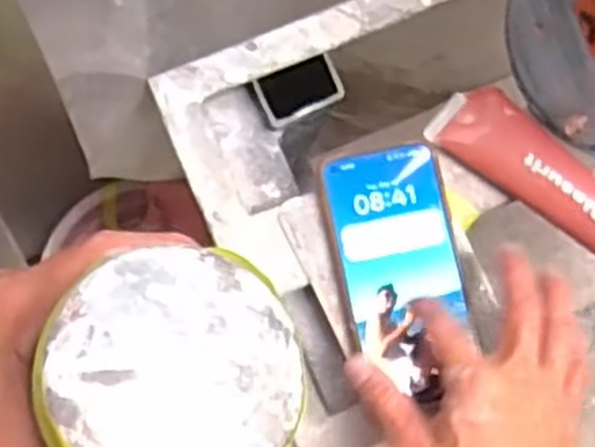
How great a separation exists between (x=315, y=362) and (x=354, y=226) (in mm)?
92

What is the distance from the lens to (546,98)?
0.545m

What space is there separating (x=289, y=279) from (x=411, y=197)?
91mm

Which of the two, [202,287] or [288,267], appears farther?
[288,267]

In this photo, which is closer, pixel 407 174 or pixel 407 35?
pixel 407 174

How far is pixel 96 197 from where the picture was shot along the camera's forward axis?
1135 millimetres

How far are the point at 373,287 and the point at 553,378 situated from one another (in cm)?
11.9

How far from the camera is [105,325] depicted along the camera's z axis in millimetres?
252

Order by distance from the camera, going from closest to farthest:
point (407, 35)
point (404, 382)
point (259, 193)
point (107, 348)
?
point (107, 348)
point (404, 382)
point (259, 193)
point (407, 35)

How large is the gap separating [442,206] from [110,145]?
223 millimetres

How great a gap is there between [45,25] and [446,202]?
10.89 inches

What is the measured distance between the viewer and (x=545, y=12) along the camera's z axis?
511mm

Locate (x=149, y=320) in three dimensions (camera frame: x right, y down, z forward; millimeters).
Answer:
(-43, 29, 257)

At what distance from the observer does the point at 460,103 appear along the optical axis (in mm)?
554

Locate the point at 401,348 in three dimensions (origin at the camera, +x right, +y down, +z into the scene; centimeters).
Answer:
(6.3, 7.6, 53.1)

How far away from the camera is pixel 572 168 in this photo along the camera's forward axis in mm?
541

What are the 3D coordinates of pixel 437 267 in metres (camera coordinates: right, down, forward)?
(0.085, 0.027, 0.537)

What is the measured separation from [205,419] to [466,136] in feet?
1.127

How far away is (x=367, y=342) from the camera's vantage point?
528 millimetres

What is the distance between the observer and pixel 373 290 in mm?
534

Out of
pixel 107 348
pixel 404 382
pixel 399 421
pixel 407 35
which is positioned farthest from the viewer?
pixel 407 35

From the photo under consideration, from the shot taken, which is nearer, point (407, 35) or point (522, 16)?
point (522, 16)

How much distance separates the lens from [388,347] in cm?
53.1
